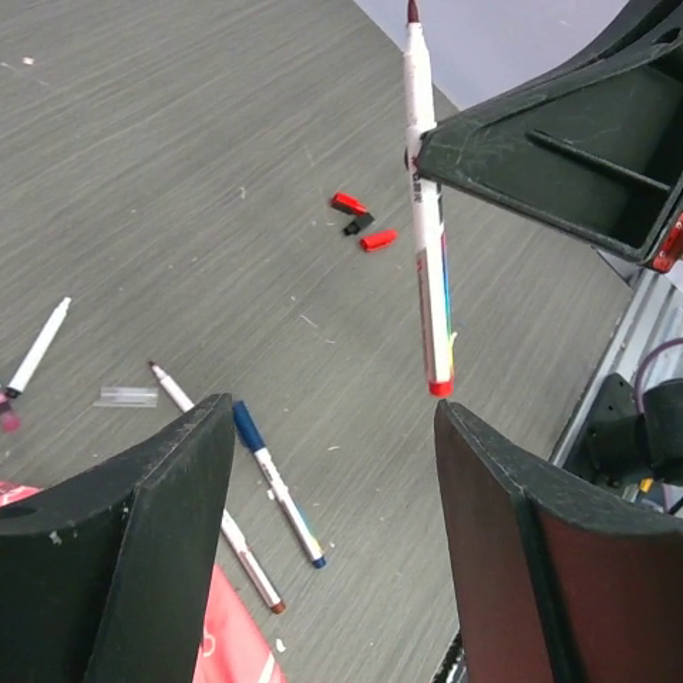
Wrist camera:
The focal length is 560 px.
<question>A sideways reach starts at the blue-capped pen located at (249, 434) and ends at the white pen located at (32, 362). Which image direction is that, left or right?</question>
<answer>left</answer>
<question>To get rid of the white pen located at (32, 362) with a single half-width crop, which side should I cut away, left or right?</question>
<answer>left</answer>
